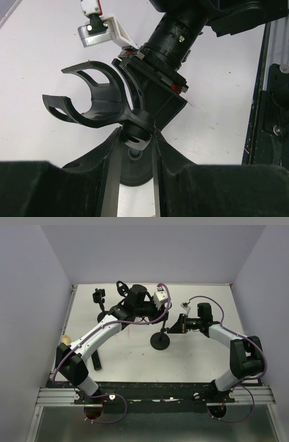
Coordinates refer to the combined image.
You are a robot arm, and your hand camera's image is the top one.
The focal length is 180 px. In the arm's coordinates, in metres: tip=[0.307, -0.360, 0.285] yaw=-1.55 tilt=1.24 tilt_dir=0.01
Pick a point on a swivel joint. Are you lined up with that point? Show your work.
Swivel joint: pixel (136, 133)
Where the gripper would land if it went straight down: (138, 133)
Offset right in the picture ≈ -0.001 m
Offset up in the picture ≈ -0.005 m
Picture right, in the arm's axes = (cos(yaw), sin(yaw)) = (cos(-1.55), sin(-1.55)) = (0.021, -1.000)
Picture up, in the arm's axes = (-sin(yaw), cos(yaw)) = (1.000, 0.021)
Move = offset right × picture right + offset up × picture up = -0.001 × (0.021, -1.000) + (-0.005) × (1.000, 0.021) = (-0.005, 0.001) m
Target = tip + move = (0.307, -0.360) + (-0.005, 0.001) = (0.302, -0.359) m
Length of the move = √((-0.005)² + 0.001²) = 0.005 m
Lined up (within 0.02 m)? 0.005 < 0.02, so yes
